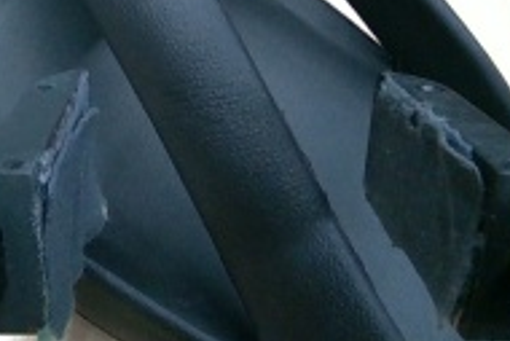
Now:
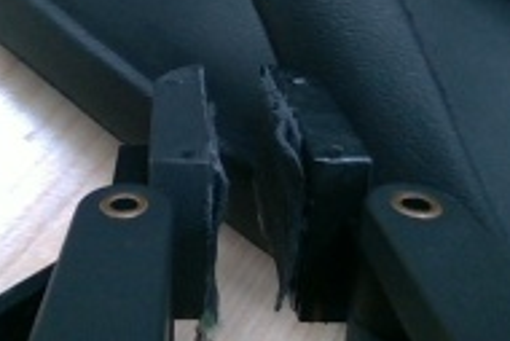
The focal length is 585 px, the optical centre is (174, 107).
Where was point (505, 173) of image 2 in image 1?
hidden
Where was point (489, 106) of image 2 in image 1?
hidden
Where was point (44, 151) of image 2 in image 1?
hidden
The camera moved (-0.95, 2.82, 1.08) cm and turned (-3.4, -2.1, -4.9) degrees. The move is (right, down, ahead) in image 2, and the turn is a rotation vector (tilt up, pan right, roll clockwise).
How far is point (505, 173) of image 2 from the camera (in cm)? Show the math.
Same point in image 1: hidden, so can't triangulate
Depth ≈ 14.6 cm
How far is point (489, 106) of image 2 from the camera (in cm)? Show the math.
Same point in image 1: hidden, so can't triangulate
Depth ≈ 15.6 cm
